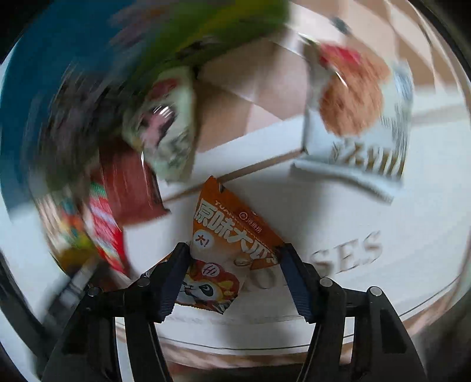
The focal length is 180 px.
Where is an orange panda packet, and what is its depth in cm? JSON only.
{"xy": [227, 244], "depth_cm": 12.2}
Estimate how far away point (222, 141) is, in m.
0.124
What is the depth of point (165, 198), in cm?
14.9
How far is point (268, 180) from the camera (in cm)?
12.3
